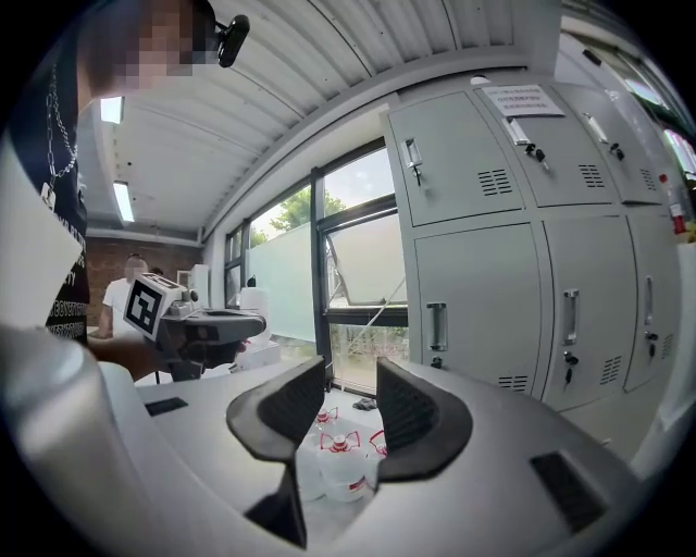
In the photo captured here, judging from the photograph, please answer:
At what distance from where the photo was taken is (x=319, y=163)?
1528 millimetres

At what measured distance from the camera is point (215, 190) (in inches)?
79.77

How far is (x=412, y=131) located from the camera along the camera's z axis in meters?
0.363

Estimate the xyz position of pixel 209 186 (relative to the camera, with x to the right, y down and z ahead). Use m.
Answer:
(-2.142, -1.396, 1.876)

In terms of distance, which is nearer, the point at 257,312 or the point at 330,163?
the point at 257,312

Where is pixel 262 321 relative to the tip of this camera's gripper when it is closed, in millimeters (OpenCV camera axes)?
(-118, 11, 111)

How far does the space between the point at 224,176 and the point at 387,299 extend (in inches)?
104.87

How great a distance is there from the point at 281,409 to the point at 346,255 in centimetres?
143.0

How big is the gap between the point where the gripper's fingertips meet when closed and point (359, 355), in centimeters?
140.8

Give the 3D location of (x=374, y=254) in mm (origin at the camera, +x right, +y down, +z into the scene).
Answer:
(209, -190, 1314)

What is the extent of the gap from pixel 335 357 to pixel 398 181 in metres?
1.518

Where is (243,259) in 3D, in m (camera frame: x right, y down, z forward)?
(-1.745, -0.296, 2.429)

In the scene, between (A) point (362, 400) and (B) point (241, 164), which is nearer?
(A) point (362, 400)

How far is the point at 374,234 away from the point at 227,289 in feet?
10.404

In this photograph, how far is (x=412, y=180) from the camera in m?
0.369

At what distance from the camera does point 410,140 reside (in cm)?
36.8

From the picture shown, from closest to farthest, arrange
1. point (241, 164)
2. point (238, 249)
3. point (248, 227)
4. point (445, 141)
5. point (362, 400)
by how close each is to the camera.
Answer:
point (445, 141), point (362, 400), point (241, 164), point (248, 227), point (238, 249)

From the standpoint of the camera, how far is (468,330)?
11.44 inches

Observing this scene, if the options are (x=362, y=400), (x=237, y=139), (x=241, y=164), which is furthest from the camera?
(x=241, y=164)

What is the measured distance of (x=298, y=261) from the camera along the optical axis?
68.56 inches

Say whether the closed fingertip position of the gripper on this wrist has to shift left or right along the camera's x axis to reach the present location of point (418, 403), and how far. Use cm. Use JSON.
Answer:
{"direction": "right", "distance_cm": 4.1}

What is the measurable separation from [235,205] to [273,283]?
1.462 meters

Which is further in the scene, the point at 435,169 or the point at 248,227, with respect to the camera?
the point at 248,227

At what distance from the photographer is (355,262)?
4.657ft

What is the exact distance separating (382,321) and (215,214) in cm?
342.3

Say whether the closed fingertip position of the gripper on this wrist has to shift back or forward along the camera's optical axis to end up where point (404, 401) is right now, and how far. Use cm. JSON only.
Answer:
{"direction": "back", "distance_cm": 3.2}

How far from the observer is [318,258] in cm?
147.1
